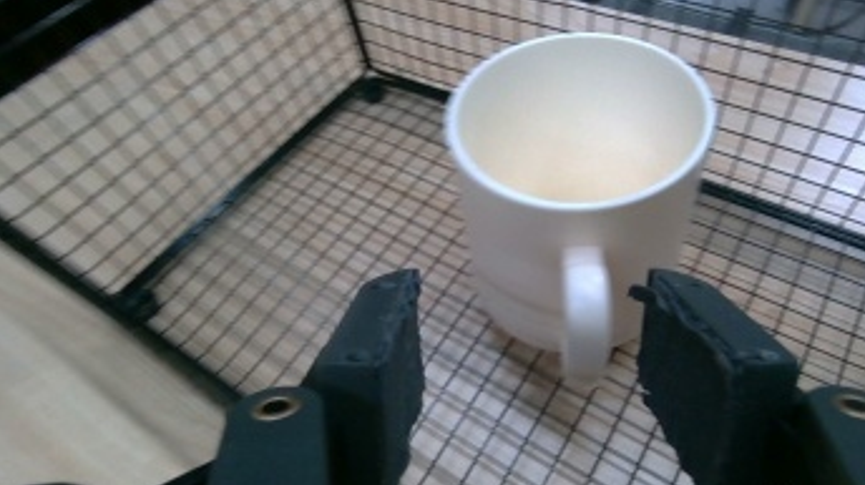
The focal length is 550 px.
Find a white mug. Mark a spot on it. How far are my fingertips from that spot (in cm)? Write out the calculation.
Where the fingertips would meet: pixel (530, 310), depth ~ 11.2 cm
White mug: pixel (579, 121), depth ~ 20.5 cm
Ahead = object depth - fingertip depth = 20.5 - 11.2 = 9.3 cm
Right of the fingertips ~ 2.6 cm
Down from the fingertips ~ -6.5 cm
Total distance = sqrt(ahead**2 + right**2 + down**2) = sqrt(9.3**2 + 2.6**2 + (-6.5)**2) = 11.6 cm
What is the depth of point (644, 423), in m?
0.21
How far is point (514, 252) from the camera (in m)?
0.17
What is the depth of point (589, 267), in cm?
15.0
